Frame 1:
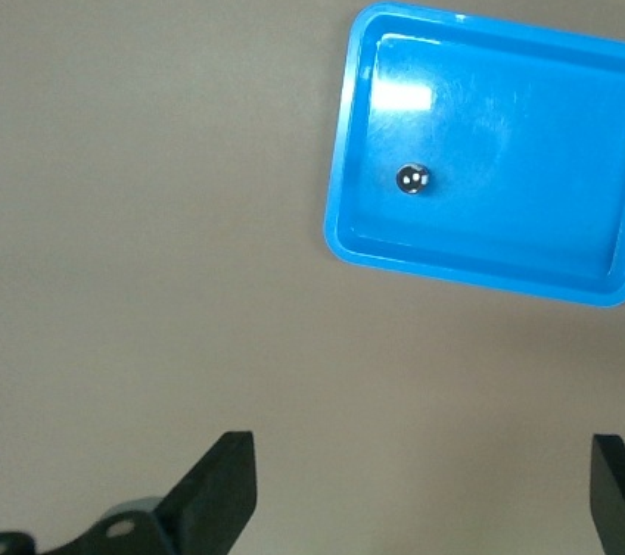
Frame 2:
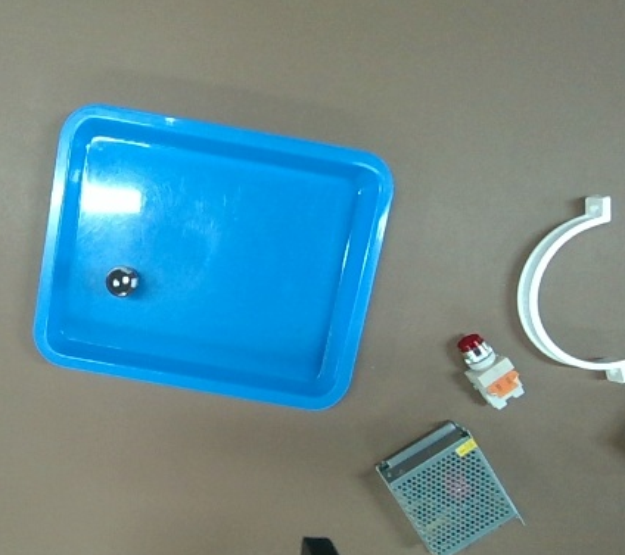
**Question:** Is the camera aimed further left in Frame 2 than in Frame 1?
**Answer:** No.

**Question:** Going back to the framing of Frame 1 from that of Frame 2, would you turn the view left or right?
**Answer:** Left.

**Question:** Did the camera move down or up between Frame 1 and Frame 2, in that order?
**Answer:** Up.

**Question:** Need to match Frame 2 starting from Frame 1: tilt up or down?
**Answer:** Up.

